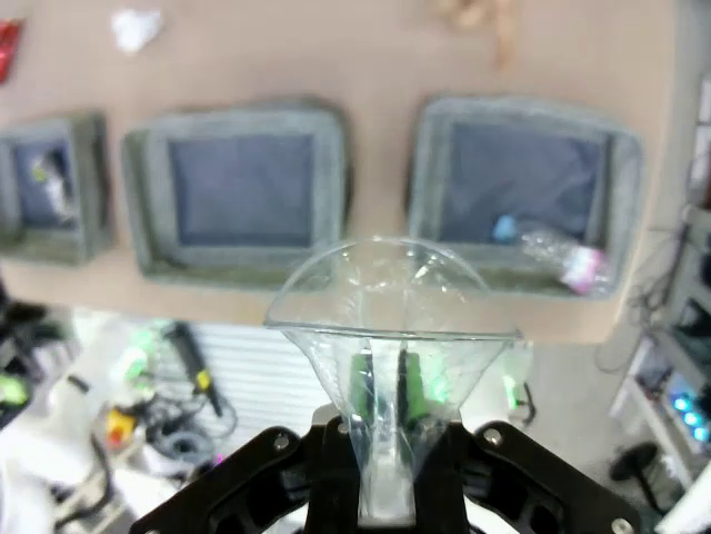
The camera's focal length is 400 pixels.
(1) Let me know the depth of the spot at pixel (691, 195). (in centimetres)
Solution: 130.1 centimetres.
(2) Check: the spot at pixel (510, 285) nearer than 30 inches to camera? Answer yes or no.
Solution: Yes.
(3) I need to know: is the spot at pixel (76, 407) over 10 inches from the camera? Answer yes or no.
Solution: Yes.
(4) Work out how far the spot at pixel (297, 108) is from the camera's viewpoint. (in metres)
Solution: 0.478 metres.
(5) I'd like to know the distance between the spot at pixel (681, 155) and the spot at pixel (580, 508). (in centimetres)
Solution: 182.9 centimetres.
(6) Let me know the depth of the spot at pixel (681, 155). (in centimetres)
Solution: 124.3 centimetres.
